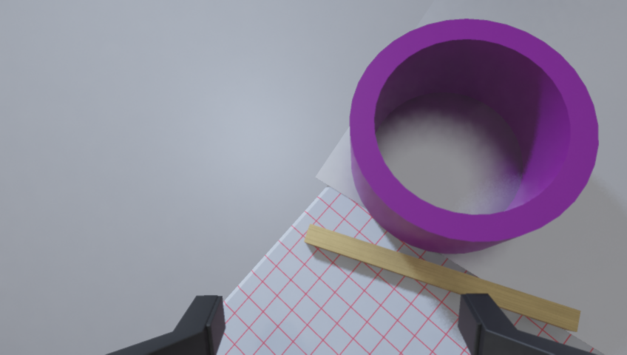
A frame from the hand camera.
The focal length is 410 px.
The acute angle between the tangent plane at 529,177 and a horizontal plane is 90°.
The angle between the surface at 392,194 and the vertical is 90°.
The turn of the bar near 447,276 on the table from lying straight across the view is 19°.
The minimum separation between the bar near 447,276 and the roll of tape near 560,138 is 0.6 cm.
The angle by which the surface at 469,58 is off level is 90°.
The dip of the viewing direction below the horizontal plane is 73°.
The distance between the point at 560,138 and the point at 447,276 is 7.6 cm.
